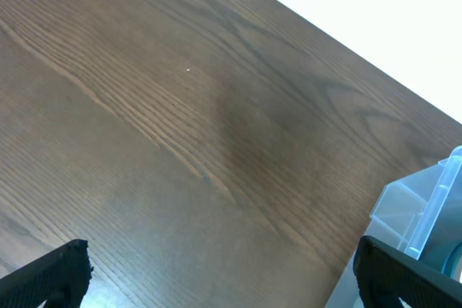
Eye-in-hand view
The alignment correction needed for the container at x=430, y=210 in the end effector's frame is 22.3 cm right and 10.6 cm down.
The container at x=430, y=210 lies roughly 29.4 cm from the fingertips.
